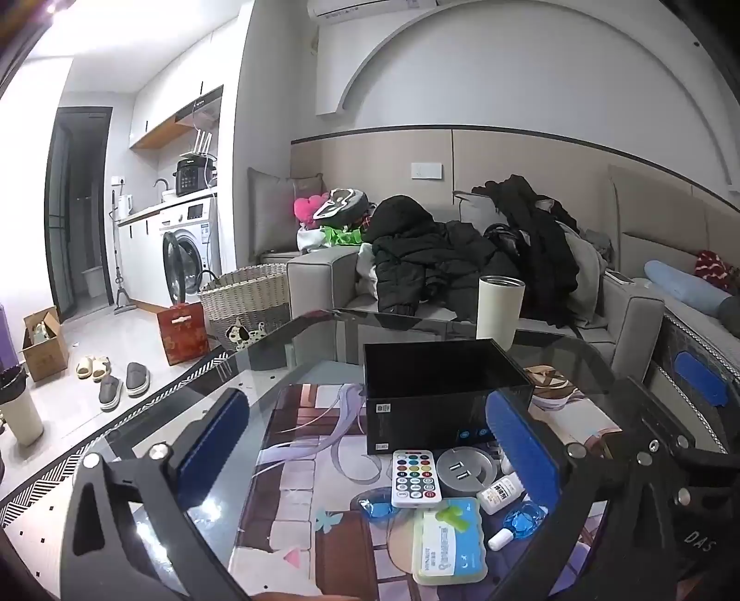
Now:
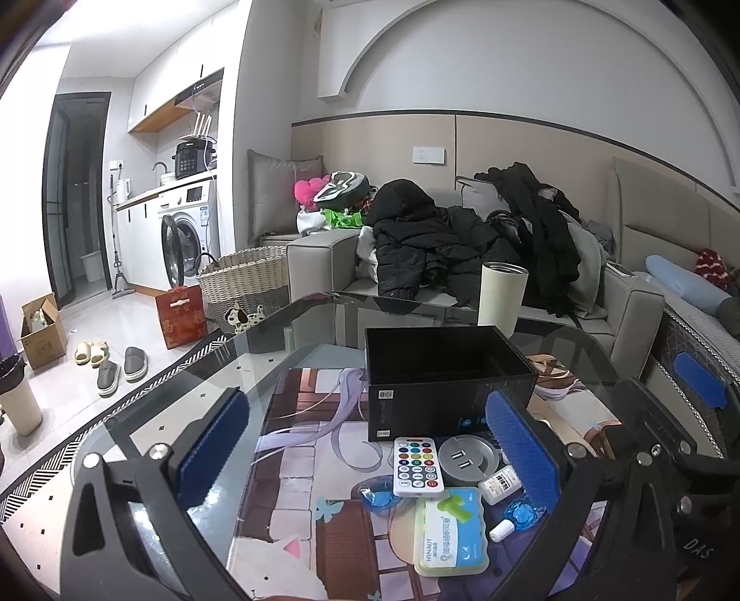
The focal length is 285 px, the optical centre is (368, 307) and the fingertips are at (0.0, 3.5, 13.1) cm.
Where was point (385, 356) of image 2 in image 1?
[382, 370]
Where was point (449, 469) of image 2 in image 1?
[447, 480]
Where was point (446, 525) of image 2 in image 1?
[444, 535]
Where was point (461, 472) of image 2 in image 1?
[459, 483]
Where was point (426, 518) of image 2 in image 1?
[425, 528]
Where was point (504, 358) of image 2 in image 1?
[501, 370]
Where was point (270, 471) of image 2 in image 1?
[270, 483]
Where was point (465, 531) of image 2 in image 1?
[463, 540]
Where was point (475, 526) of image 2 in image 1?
[473, 535]
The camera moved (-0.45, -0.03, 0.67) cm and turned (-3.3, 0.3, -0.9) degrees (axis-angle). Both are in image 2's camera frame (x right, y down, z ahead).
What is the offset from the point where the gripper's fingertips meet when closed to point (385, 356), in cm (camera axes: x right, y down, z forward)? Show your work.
Match in image 1: (382, 370)
Lens distortion: small
With the camera's turn undone = (382, 370) rotated by (3.3, -0.3, 0.9) degrees = (380, 353)
Shift in x = 380 - 385 = -5 px, too small to triangulate
Estimated depth ≈ 35.2 cm
Right of the camera = (x - centre x) · depth / focal length = (385 - 368) · 35.2 / 285 = 2.1 cm
Down from the camera = (y - centre y) · depth / focal length = (356 - 307) · 35.2 / 285 = 6.1 cm
Offset = (right, down, depth) - fingertips = (2.1, 6.1, 35.2) - (0.0, 3.5, 13.1) = (2.1, 2.6, 22.1) cm
Is that point where the fingertips would close? no
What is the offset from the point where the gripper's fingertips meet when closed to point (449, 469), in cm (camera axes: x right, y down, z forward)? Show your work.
Match in image 1: (447, 480)
Lens distortion: too large to triangulate
Estimated depth ≈ 20.9 cm
Right of the camera ≈ 7.0 cm
Down from the camera ≈ 13.9 cm
Offset = (right, down, depth) - fingertips = (7.0, 13.9, 20.9) - (0.0, 3.5, 13.1) = (7.0, 10.4, 7.8) cm
Is that point where the fingertips would close? no
